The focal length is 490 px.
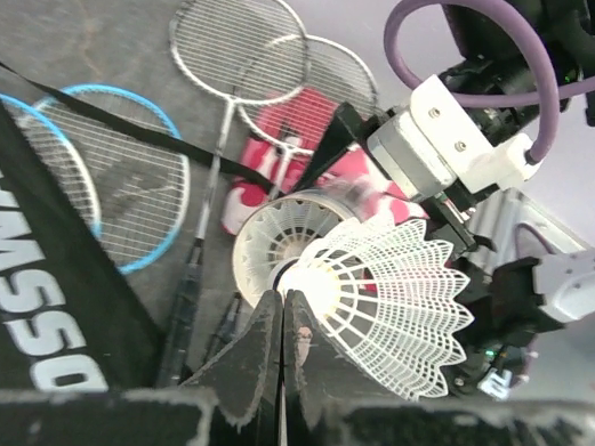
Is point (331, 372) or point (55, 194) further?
point (55, 194)

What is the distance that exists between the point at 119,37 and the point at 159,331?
1.298 feet

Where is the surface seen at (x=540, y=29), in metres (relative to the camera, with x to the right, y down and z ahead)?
(0.133, -0.107, 0.275)

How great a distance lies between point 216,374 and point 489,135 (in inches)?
10.54

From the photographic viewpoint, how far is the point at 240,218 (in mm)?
565

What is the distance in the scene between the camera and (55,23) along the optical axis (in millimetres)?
609

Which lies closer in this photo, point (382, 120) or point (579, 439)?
point (579, 439)

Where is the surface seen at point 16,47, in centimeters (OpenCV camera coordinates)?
(-32.8, -20.5, 57.2)

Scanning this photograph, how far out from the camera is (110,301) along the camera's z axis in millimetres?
465

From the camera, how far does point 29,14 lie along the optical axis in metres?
0.599

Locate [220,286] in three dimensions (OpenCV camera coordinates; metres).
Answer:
(-0.086, 0.071, 0.548)

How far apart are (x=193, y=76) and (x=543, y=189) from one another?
0.591m

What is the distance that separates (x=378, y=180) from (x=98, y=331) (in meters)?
0.311

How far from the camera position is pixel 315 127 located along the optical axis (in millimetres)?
677

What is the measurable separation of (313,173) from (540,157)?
0.514 feet

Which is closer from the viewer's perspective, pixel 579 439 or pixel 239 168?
pixel 579 439

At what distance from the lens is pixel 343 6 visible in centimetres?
75.0

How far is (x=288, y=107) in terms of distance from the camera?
0.683 meters

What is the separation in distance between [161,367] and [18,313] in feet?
0.432

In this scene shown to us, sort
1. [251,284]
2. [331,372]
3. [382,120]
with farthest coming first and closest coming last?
[382,120] → [251,284] → [331,372]

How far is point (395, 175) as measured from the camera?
24.4 centimetres

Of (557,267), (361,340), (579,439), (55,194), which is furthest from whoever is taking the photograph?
(557,267)

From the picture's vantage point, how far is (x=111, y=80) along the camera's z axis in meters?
0.606
